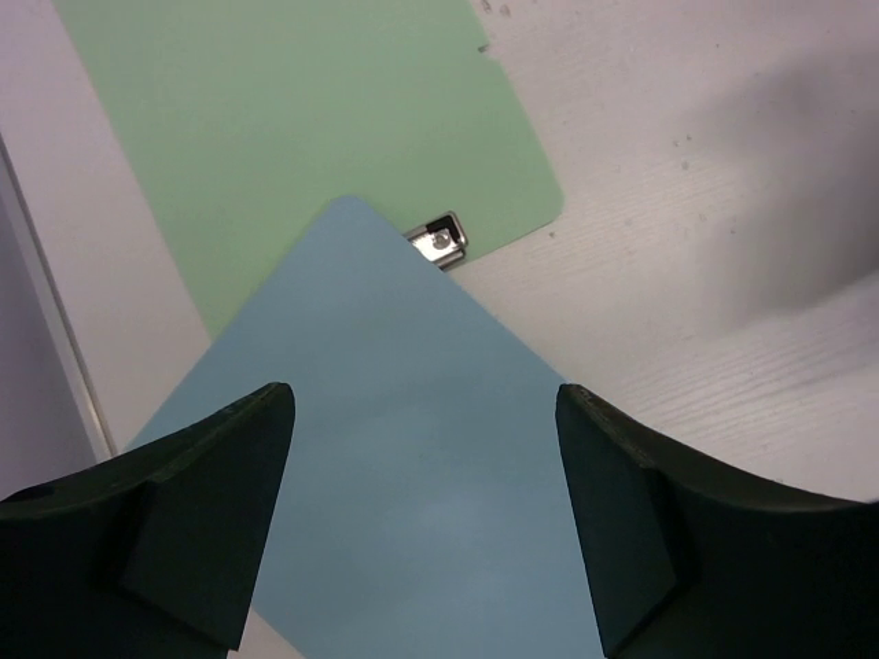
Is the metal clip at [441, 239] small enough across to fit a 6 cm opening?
Yes
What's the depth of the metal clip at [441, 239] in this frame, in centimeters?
30.2 cm
